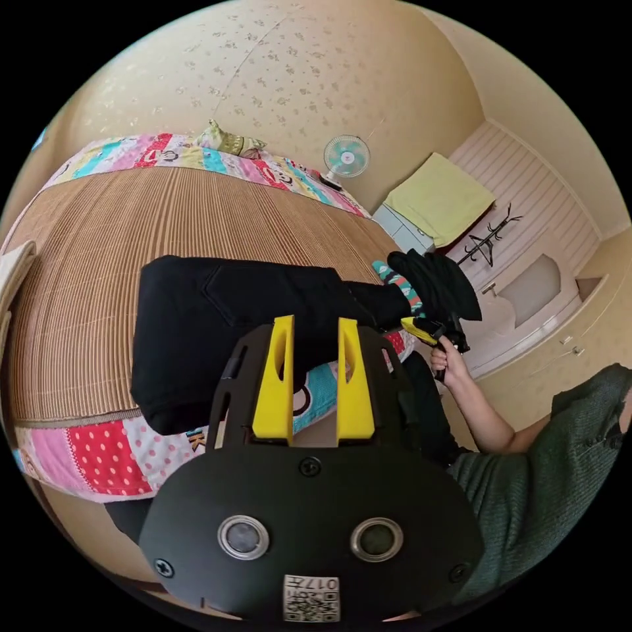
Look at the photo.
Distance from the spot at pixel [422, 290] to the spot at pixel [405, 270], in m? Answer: About 0.139 metres.
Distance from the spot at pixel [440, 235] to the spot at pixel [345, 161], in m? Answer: About 1.709 metres.
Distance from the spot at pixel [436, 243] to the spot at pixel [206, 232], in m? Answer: About 2.866 metres.
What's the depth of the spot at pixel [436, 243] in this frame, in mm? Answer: About 2262 millimetres.
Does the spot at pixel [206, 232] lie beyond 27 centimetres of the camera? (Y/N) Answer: Y.
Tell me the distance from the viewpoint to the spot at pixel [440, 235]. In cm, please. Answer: About 222.5 centimetres.
